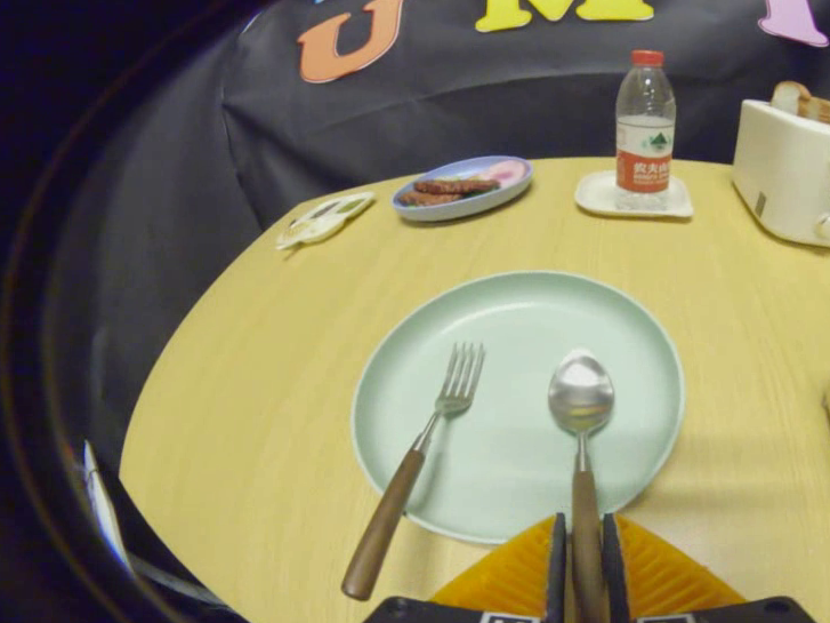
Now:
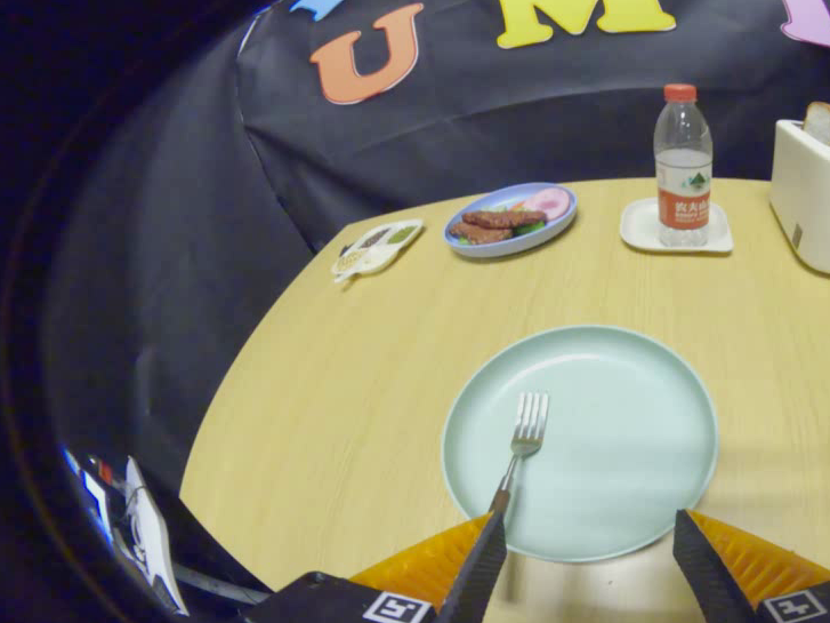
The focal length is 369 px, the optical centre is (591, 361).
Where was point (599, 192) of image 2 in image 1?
[557, 167]
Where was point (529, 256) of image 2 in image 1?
[477, 220]
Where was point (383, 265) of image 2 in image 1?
[327, 234]
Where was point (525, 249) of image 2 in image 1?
[474, 213]
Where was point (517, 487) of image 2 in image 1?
[437, 451]
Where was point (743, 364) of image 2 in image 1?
[705, 319]
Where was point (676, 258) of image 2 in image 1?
[632, 223]
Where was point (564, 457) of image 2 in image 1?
[496, 416]
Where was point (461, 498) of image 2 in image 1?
[368, 460]
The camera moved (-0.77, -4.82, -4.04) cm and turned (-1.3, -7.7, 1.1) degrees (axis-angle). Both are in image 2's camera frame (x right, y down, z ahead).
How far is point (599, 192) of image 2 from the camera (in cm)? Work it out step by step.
Same point in image 1: (557, 167)
Lens distortion: too large to triangulate
Depth by eye ≈ 56.4 cm
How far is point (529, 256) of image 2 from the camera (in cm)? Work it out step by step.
Same point in image 1: (477, 220)
Lens distortion: too large to triangulate
Depth by eye ≈ 45.9 cm
